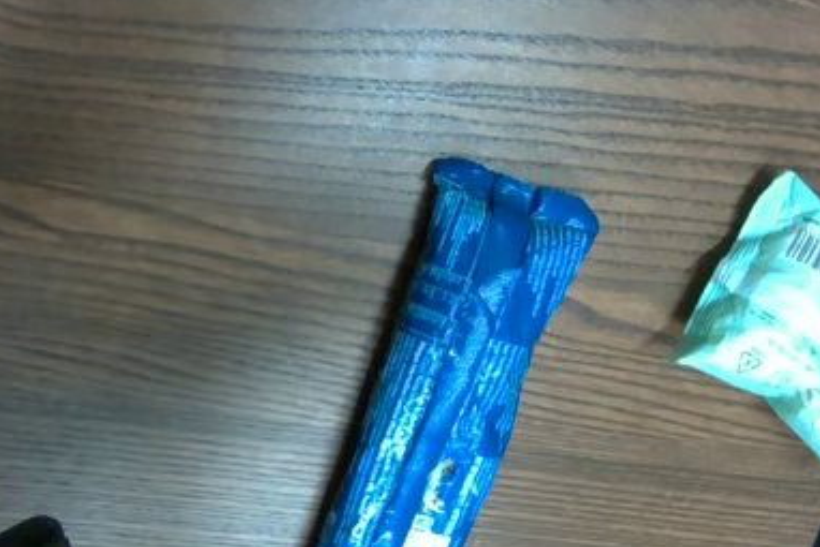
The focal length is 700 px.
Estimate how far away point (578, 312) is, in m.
0.276
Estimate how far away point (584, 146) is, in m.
0.256
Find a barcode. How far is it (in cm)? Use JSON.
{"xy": [808, 249], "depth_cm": 26.5}
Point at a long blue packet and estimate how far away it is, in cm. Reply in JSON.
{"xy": [514, 228], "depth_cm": 23.6}
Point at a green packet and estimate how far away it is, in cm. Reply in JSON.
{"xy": [803, 301], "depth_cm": 26.6}
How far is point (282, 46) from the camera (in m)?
0.223
